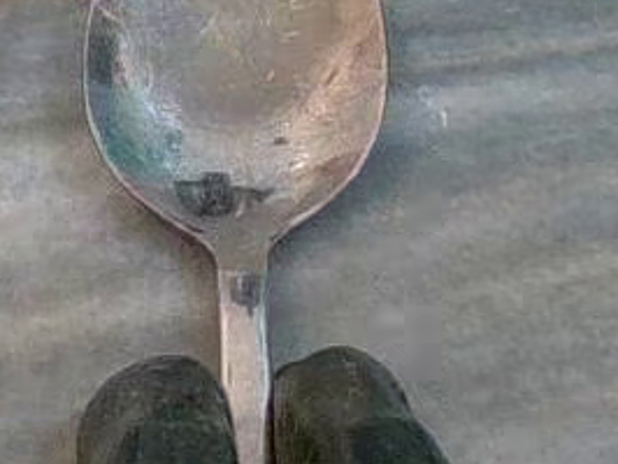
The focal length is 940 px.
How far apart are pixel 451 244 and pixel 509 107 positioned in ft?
0.089

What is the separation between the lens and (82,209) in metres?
0.120

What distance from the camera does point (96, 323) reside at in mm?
107

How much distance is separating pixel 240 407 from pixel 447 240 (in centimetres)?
3.4

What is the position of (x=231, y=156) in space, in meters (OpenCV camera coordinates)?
(-0.011, -0.010, 0.129)

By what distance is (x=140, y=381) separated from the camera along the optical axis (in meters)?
0.097

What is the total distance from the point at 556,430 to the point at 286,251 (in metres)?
0.039

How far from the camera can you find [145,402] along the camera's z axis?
91 mm

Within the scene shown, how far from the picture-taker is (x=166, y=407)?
89mm

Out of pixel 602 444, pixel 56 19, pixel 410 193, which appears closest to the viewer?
pixel 602 444

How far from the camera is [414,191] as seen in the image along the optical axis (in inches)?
4.93

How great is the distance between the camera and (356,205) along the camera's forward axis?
0.124 meters

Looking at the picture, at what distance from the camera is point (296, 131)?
131mm

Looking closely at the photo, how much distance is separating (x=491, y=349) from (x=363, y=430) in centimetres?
3.2

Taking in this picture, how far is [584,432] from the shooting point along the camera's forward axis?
104mm

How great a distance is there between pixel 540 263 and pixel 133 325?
0.162ft

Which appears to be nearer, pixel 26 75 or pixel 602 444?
pixel 602 444

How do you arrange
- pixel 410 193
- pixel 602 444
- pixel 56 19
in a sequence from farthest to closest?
pixel 56 19 → pixel 410 193 → pixel 602 444

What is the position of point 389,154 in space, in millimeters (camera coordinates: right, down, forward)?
(10, -10, 129)

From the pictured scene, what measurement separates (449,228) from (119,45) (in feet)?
0.170

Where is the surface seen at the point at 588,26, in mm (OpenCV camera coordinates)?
(40, -30, 151)

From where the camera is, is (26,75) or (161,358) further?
(26,75)
